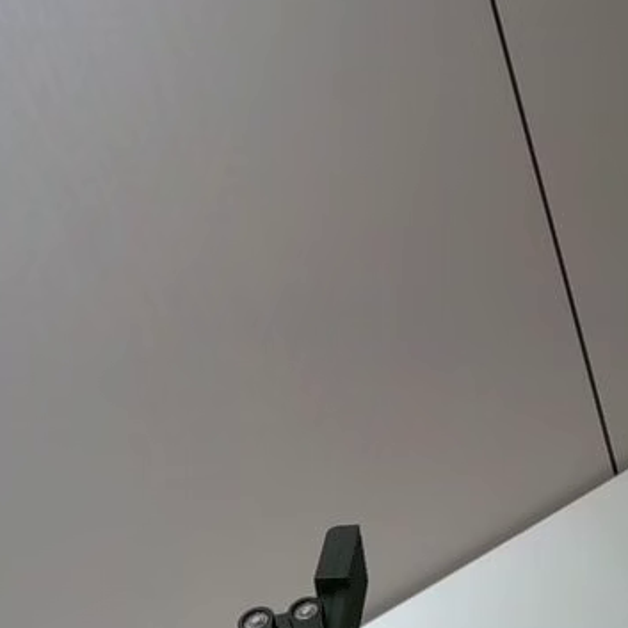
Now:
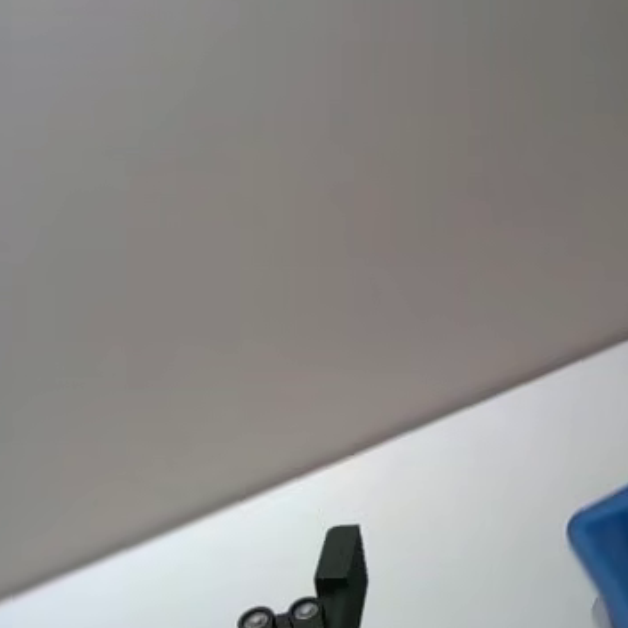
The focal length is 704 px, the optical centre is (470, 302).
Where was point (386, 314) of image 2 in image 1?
[243, 549]
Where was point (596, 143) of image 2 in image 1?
[452, 350]
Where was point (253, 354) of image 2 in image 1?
[86, 617]
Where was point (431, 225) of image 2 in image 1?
[287, 449]
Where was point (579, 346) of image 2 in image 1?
[454, 555]
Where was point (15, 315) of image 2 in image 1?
out of view
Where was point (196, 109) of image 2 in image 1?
[19, 354]
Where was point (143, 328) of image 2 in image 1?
out of view
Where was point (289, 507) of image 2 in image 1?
out of view
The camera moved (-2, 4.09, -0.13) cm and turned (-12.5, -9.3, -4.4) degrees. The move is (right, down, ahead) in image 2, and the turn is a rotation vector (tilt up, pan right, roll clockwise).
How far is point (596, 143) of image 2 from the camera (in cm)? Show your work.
In image 1: (452, 350)
Lens distortion: small
Without the rotation = (452, 350) rotated by (12.5, 9.3, 4.4) degrees = (570, 198)
Disparity in y = 198 − 143 = 55 px
Pixels from centre = 198 − 302 = -104 px
Depth = (focal length × move down − pixels from centre × move ahead) / disparity = (704 × 4.09 − (-104) × (-0.13)) / 55 = (2879.36 − 13.52) / 55 = 2865.84 / 55 = 52.1 cm
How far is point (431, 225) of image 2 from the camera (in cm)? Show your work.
In image 1: (287, 449)
Lens distortion: small
Without the rotation = (287, 449) rotated by (12.5, 9.3, 4.4) degrees = (403, 282)
Disparity in y = 282 − 225 = 57 px
Pixels from centre = 282 − 302 = -20 px
Depth = (focal length × move down − pixels from centre × move ahead) / disparity = (704 × 4.09 − (-20) × (-0.13)) / 57 = (2879.36 − 2.6) / 57 = 2876.76 / 57 = 50.5 cm
